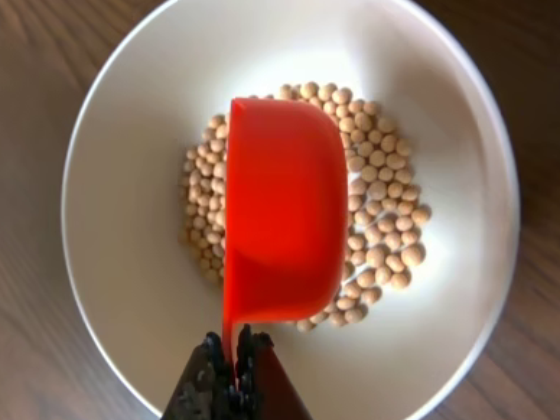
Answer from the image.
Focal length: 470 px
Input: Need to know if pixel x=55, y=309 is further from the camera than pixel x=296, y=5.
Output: Yes
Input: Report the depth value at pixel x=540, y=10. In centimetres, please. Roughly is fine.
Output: 22
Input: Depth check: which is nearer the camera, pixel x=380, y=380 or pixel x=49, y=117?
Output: pixel x=380, y=380
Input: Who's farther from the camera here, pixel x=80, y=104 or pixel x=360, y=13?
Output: pixel x=80, y=104
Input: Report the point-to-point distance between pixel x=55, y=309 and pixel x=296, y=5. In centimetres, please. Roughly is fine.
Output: 28
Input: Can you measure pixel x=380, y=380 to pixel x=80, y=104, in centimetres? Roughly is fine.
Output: 27
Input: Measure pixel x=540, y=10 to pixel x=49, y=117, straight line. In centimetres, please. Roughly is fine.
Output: 31
